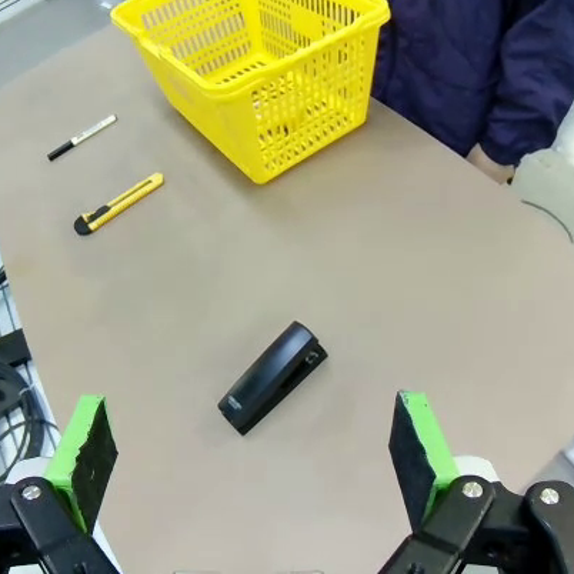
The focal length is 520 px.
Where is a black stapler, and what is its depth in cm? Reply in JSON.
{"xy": [293, 356], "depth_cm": 47.2}
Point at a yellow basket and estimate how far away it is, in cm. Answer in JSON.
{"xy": [259, 49], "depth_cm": 85.9}
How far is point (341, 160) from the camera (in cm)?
67.8
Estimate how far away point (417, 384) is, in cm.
47.6
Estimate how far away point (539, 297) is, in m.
0.50
